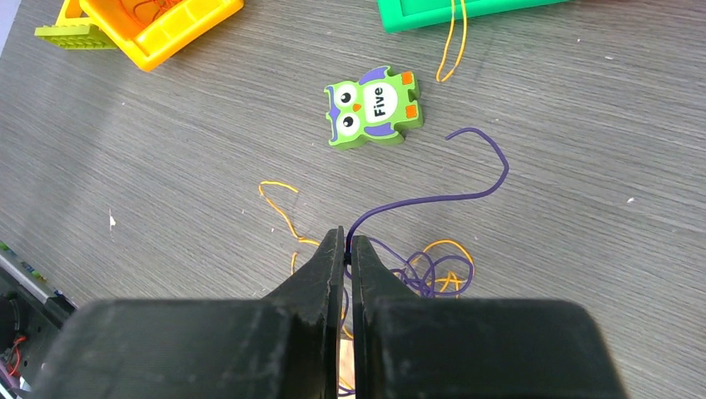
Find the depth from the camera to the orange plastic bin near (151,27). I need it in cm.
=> 31.7 cm
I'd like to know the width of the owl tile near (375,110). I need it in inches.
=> 2.6 in
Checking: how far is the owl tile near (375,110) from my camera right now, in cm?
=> 25.9 cm
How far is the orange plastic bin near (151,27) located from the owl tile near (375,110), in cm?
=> 22.4 cm
